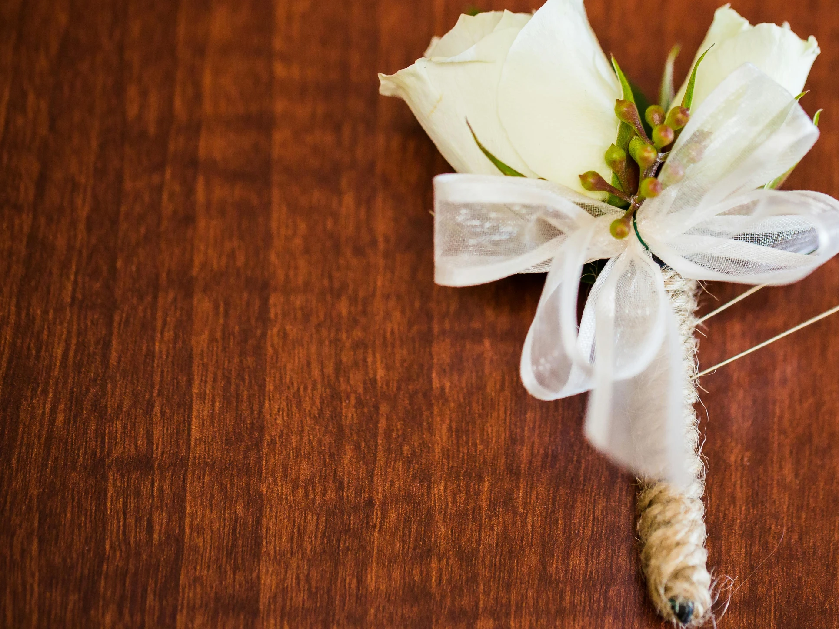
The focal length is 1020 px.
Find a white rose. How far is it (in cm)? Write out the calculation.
Pixel: (518, 91)
Edge pixels: (381, 84), (620, 95)
Apparent size = √((620 − 381)² + (95 − 84)²) = 239 px
Physical size ≈ 4.1 cm
Distance = focal length × physical size / apparent size = 1020 × 4.1 / 239 = 17.5 cm
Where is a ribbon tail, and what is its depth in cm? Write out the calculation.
Pixel: (646, 402)
Edge pixels: (650, 259), (654, 478)
Apparent size = √((654 − 650)² + (478 − 259)²) = 219 px
Physical size ≈ 3.7 cm
Distance = focal length × physical size / apparent size = 1020 × 3.7 / 219 = 17.2 cm
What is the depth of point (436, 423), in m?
0.19
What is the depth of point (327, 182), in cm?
20.1
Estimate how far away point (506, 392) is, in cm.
19.0
